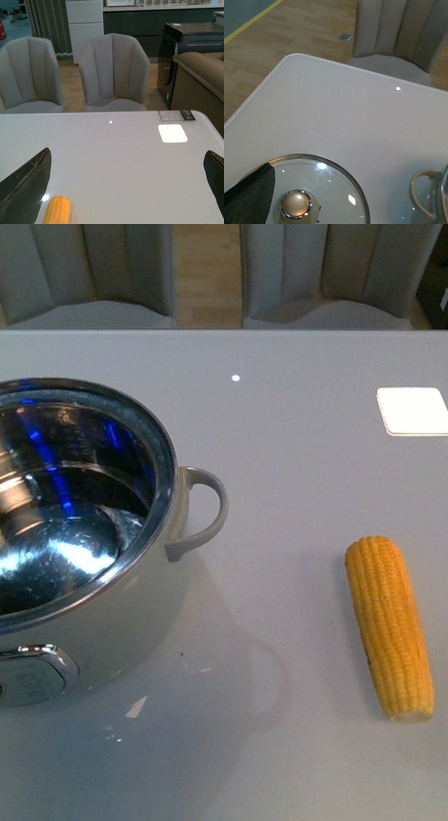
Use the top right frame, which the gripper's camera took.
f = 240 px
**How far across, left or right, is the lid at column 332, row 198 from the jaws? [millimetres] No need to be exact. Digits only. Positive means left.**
38

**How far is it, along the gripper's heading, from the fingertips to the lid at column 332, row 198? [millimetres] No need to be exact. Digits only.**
224

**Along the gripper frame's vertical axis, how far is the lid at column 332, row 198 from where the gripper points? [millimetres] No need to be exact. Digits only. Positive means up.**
-260

